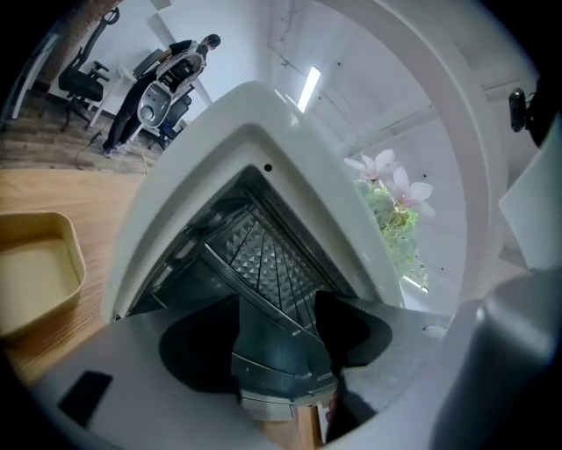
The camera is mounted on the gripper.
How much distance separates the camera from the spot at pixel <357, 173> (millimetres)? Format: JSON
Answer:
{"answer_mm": 135}
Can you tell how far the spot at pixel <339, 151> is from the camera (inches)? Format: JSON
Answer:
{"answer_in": 127.6}
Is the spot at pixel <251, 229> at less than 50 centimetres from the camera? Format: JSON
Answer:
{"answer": true}
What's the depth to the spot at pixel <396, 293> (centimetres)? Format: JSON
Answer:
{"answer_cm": 6.4}
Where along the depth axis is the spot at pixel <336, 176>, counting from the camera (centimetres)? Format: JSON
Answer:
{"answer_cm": 4.7}
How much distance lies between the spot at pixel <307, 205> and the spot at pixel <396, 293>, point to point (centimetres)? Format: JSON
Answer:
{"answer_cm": 8.3}
